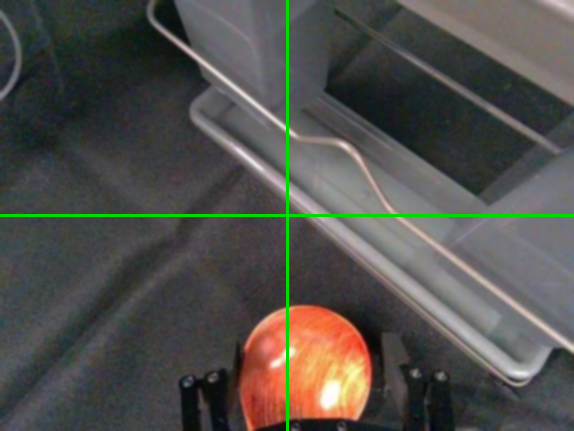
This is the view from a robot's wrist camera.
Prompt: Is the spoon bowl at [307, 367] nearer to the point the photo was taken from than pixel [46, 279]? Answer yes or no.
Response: yes

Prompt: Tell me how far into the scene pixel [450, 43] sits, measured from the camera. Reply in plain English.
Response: Maybe 25.3 centimetres.

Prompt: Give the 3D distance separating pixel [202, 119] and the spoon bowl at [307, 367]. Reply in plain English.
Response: About 15.3 centimetres.

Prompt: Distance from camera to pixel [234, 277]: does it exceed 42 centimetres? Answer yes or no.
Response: no

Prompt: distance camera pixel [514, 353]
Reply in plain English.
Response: I'd estimate 17.0 centimetres.

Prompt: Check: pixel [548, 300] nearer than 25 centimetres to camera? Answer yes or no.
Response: yes

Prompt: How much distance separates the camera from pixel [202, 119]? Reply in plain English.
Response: Its depth is about 21.7 centimetres.

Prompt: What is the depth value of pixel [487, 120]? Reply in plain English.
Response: About 23.4 centimetres.

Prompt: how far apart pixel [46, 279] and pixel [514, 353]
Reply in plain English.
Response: About 25.4 centimetres, straight-line.

